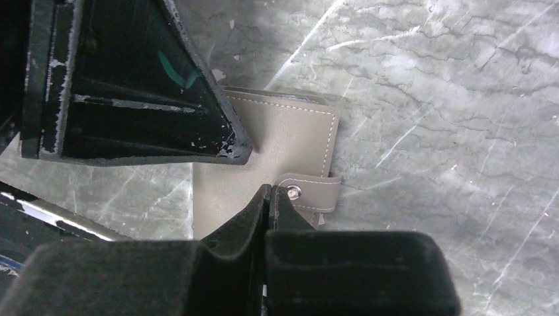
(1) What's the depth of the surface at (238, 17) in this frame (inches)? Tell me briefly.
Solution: Maybe 6.1in.
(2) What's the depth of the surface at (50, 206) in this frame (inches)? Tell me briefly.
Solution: Maybe 8.5in.
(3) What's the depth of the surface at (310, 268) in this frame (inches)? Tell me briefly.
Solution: Maybe 1.3in.
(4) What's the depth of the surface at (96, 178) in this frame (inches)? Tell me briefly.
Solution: Maybe 7.9in.
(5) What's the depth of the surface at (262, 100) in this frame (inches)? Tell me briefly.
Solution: Maybe 5.9in.
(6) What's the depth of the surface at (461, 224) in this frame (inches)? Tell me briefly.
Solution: Maybe 6.6in.
